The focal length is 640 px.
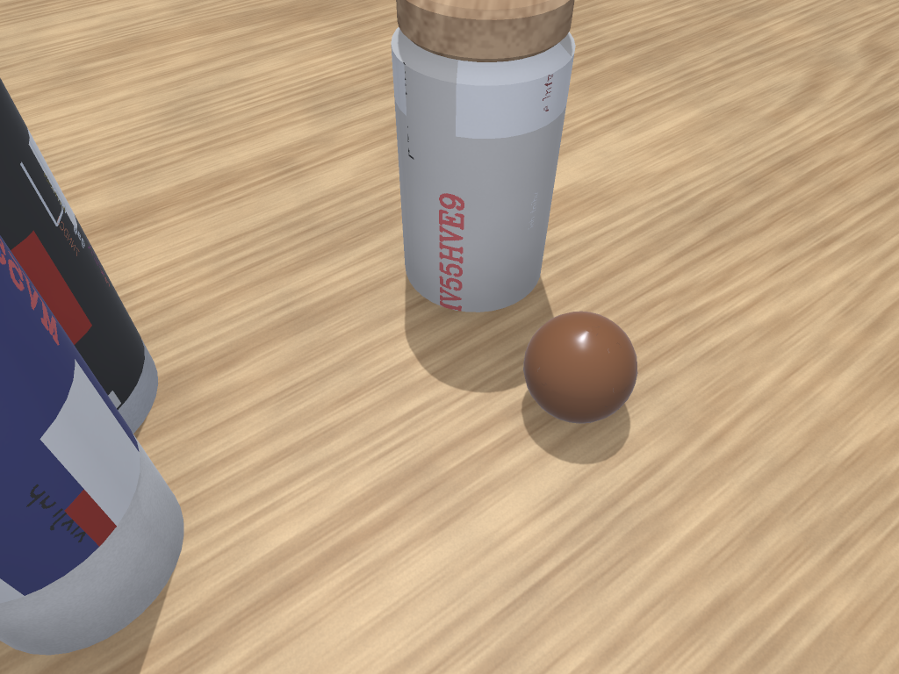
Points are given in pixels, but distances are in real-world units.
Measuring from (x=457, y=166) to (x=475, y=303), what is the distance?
2.55 inches

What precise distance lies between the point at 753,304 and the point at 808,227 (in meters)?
0.07

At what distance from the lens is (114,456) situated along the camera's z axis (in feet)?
0.53

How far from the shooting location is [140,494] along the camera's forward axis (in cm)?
17.5

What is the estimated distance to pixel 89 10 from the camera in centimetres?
47.5

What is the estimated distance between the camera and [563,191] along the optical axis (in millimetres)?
329

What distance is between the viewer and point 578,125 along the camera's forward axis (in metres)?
0.37

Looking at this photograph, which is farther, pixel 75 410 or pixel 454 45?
pixel 454 45

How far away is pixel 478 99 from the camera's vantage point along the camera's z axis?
7.62 inches

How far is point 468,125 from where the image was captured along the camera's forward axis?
0.20 metres

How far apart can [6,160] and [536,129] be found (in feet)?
0.49

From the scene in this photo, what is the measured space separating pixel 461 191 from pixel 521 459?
9.6cm

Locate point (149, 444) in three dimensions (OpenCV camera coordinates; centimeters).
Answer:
(-10.7, 3.9, 22.8)

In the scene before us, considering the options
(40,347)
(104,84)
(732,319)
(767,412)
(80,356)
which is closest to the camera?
(40,347)

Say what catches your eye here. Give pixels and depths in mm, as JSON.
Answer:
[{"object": "jar", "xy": [478, 142], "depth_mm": 204}]

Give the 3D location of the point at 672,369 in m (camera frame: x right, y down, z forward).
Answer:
(0.089, 0.013, 0.252)

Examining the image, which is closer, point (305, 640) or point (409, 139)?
point (305, 640)

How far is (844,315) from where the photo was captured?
0.27m
